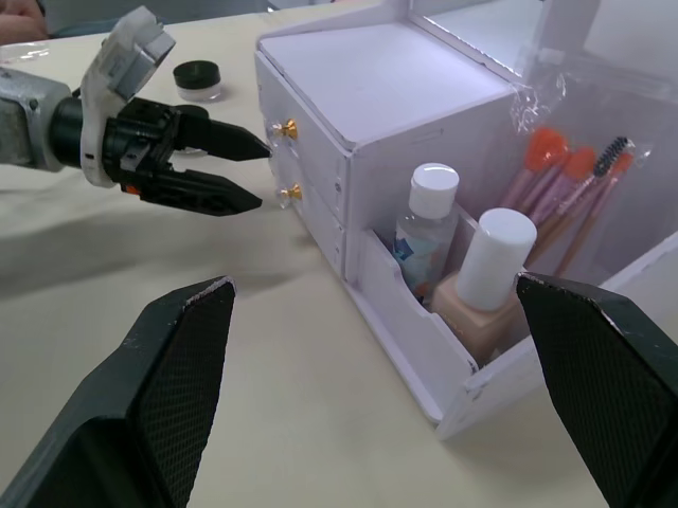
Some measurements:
Ranking point (304,166) and point (435,372) by depth, the farther comes out as point (304,166).
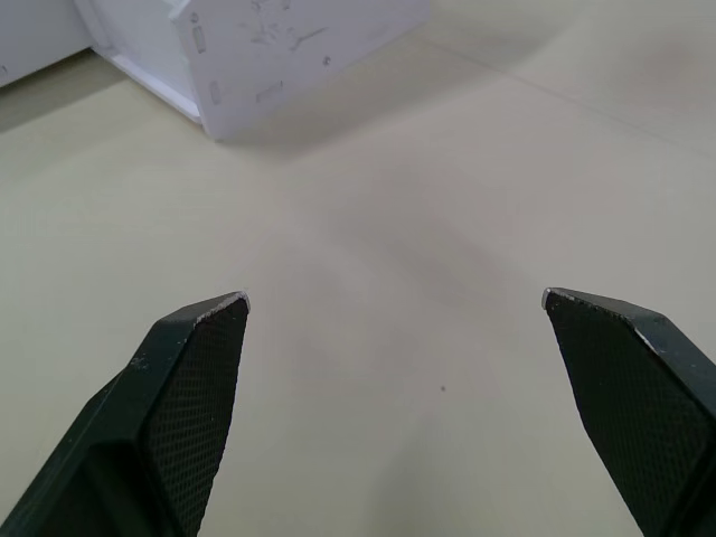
Ranking point (238,323) and point (94,109) by depth, the farther comes out as point (94,109).
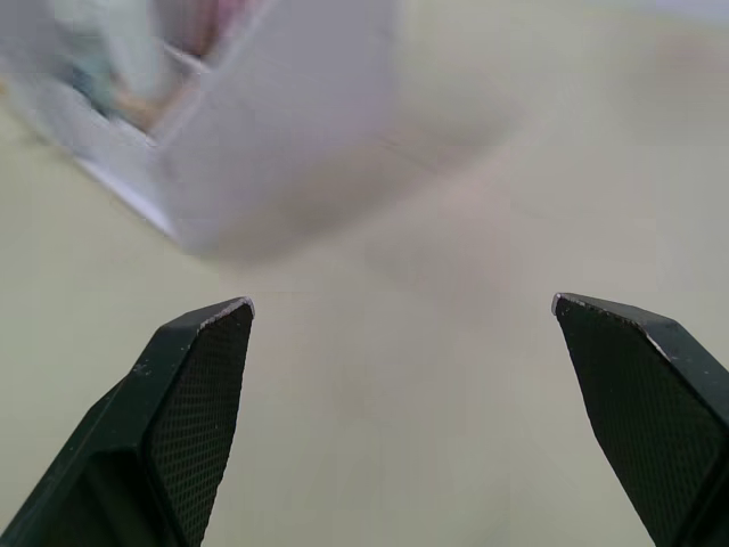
Ranking point (113,212) and point (649,354) by depth, the farther comes out as point (113,212).
